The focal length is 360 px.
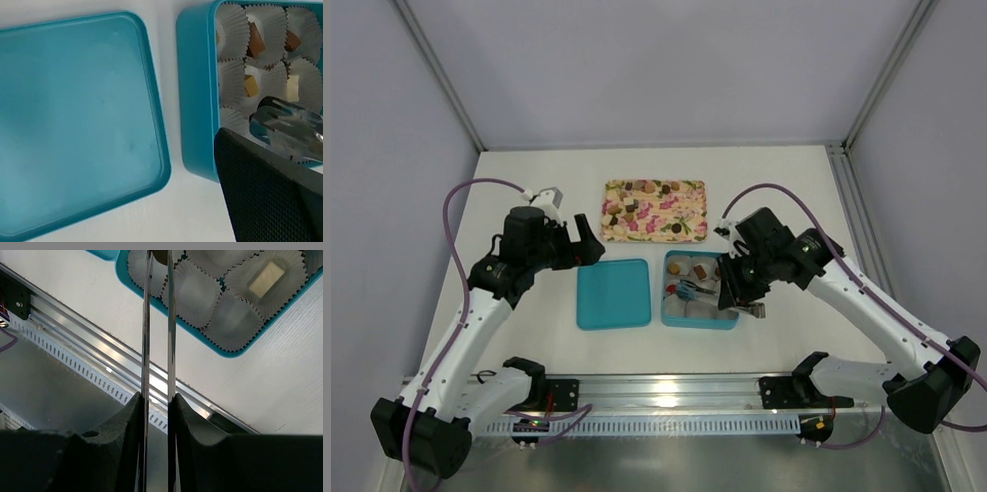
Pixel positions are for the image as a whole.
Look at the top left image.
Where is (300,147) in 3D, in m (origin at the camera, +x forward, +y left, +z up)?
(0.353, -0.126, -0.023)

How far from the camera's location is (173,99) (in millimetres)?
389

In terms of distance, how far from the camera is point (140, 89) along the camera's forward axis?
0.367m

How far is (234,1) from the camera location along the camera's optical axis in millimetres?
358

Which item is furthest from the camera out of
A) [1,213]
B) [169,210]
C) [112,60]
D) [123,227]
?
[169,210]

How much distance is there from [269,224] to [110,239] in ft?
0.936

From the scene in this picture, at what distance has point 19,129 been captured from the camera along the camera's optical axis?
30.8 cm

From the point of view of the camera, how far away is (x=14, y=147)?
307mm

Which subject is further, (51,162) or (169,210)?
(169,210)

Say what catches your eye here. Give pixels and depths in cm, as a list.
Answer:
- box (195, 91): 36.7 cm
- lid (58, 118): 32.5 cm

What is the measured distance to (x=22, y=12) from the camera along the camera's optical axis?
29.8 centimetres

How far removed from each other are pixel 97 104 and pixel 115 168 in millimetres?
67

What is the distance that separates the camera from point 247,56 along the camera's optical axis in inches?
16.43

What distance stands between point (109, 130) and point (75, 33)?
0.327ft

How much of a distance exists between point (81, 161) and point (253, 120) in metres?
0.185

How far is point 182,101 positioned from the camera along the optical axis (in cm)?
38.9

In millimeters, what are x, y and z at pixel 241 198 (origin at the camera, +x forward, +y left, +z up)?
(128, -26, -26)
